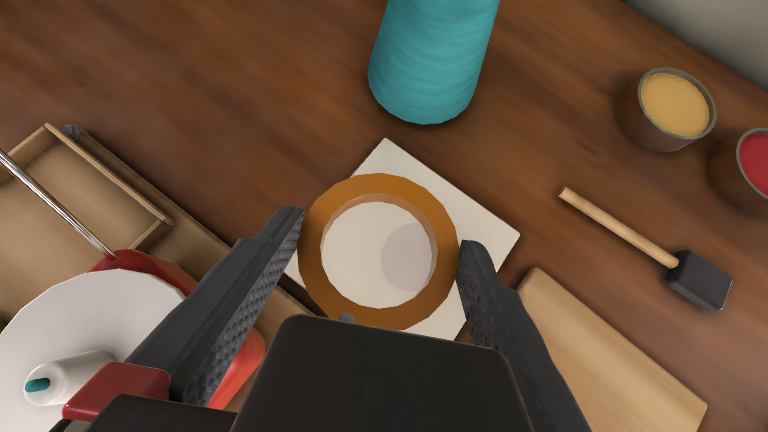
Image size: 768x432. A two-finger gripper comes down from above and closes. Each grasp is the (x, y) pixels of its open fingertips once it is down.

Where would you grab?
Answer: [[626, 257], [639, 229]]

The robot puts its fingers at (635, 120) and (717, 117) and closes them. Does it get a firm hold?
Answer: No

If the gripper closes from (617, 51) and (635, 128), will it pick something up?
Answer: No

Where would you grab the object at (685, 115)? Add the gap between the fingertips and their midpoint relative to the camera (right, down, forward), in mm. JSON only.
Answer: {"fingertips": [[625, 81], [690, 152]], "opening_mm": 90, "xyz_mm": [264, -97, 355]}

